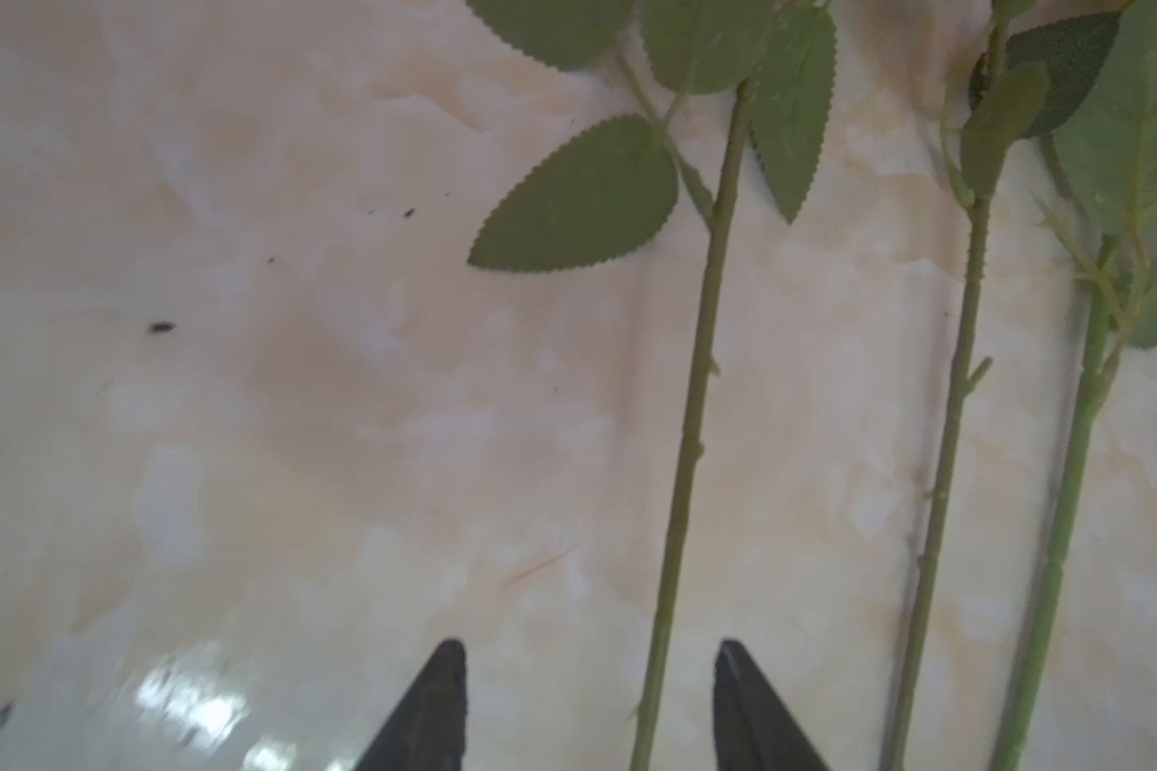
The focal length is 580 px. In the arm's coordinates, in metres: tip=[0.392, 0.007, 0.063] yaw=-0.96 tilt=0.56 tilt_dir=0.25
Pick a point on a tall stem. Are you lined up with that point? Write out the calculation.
Tall stem: pixel (894, 752)
Where the gripper would land: (533, 572)
Gap right in the picture ≈ 0.103 m
Gap up in the picture ≈ -0.054 m
Picture right, in the arm's axes = (cos(yaw), sin(yaw)) = (cos(-0.96), sin(-0.96)) = (0.574, -0.819)
Picture up, in the arm's axes = (-sin(yaw), cos(yaw)) = (0.819, 0.574)
Move = gap right × picture right + gap up × picture up = 0.103 × (0.574, -0.819) + (-0.054) × (0.819, 0.574) = (0.015, -0.115) m
Target = tip + move = (0.392, 0.007) + (0.015, -0.115) = (0.407, -0.108) m
Length of the move = √(0.015² + (-0.115)²) = 0.116 m
Lined up (within 0.02 m)? 0.116 ≥ 0.02, so no
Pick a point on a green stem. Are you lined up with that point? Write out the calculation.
Green stem: pixel (656, 683)
Where the gripper would land: (533, 572)
Gap right in the picture ≈ 0.033 m
Gap up in the picture ≈ -0.029 m
Picture right, in the arm's axes = (cos(yaw), sin(yaw)) = (cos(-0.96), sin(-0.96)) = (0.574, -0.819)
Picture up, in the arm's axes = (-sin(yaw), cos(yaw)) = (0.819, 0.574)
Move = gap right × picture right + gap up × picture up = 0.033 × (0.574, -0.819) + (-0.029) × (0.819, 0.574) = (-0.005, -0.044) m
Target = tip + move = (0.392, 0.007) + (-0.005, -0.044) = (0.387, -0.037) m
Length of the move = √((-0.005)² + (-0.044)²) = 0.044 m
Lined up (within 0.02 m)? 0.044 ≥ 0.02, so no
